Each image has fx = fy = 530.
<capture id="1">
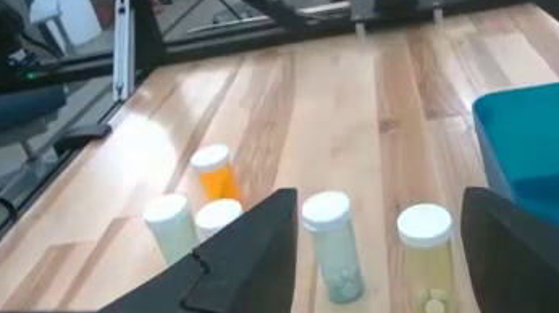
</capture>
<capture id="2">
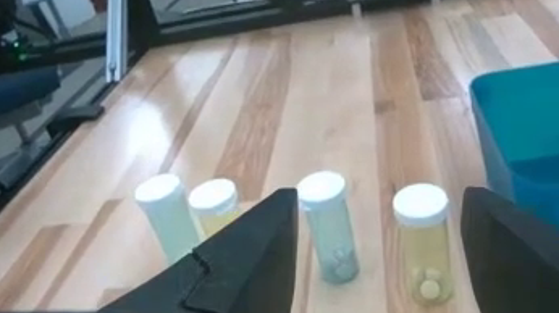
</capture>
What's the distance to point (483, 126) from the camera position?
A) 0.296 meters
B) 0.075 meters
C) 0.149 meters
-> A
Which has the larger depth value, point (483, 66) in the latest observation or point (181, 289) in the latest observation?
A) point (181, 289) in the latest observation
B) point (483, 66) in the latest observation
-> B
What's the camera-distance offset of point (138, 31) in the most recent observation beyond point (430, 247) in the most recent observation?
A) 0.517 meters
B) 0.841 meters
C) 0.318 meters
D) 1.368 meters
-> A
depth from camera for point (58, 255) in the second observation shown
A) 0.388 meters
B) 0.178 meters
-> A
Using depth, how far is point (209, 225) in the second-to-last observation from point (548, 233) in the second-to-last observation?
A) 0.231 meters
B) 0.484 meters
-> A
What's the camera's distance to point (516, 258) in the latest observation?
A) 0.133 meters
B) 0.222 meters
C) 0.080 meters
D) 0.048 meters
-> C
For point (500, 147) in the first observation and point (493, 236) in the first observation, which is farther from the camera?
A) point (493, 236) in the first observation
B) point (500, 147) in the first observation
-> B
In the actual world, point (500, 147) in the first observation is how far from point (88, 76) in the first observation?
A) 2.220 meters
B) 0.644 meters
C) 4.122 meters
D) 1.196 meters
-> B
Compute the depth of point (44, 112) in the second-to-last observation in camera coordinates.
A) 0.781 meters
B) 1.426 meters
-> B
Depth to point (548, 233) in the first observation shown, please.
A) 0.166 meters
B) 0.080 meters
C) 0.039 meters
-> B
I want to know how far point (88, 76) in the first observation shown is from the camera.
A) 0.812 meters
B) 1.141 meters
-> A
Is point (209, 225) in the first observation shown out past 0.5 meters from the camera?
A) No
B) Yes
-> A
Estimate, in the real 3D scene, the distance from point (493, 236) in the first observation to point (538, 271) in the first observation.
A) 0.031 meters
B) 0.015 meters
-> B
